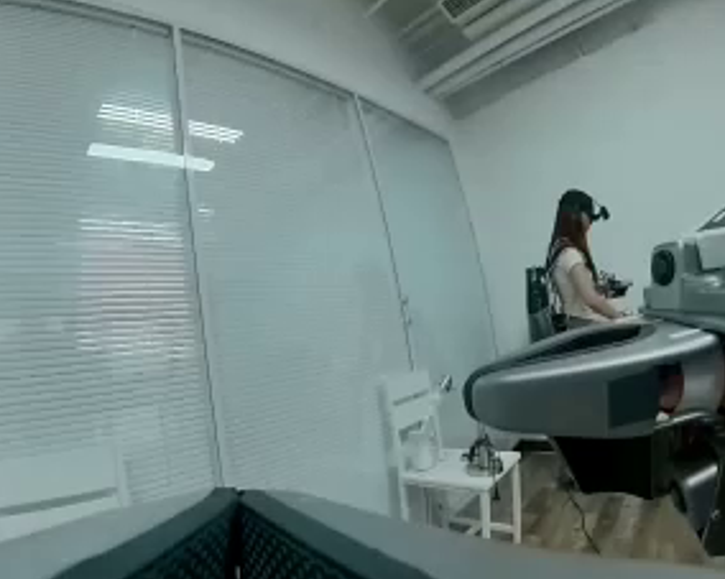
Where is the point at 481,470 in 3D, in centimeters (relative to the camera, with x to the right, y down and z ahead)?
(50.0, 70.3, 149.8)

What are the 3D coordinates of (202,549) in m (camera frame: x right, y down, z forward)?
(-0.032, 0.059, 0.070)

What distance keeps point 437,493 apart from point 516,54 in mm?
2797

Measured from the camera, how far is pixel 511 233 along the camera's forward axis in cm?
282.8

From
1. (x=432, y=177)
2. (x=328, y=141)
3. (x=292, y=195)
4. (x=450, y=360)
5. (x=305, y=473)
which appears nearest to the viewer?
(x=305, y=473)

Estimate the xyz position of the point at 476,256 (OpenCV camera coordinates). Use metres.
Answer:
(0.797, -0.229, 2.794)

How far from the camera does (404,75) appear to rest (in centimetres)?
276.7

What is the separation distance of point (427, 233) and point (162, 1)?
1837 millimetres

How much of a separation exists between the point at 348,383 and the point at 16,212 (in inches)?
52.15

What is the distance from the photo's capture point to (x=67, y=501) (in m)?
0.65

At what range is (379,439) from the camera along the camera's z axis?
1.62 metres

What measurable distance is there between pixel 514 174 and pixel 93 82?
2.73m

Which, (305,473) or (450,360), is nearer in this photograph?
(305,473)

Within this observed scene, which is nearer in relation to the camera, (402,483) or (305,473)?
(305,473)

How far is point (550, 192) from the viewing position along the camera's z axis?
271.8cm

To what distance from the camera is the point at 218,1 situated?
154.8 centimetres

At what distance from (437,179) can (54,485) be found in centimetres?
264.5

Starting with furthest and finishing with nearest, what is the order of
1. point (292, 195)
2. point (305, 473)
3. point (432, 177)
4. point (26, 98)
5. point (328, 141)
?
point (432, 177), point (328, 141), point (292, 195), point (305, 473), point (26, 98)

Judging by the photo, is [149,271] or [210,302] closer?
[149,271]

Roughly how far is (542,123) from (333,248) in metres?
2.11

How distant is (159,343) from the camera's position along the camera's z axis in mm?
996

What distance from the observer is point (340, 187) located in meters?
1.81

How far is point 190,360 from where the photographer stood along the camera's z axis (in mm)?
1059
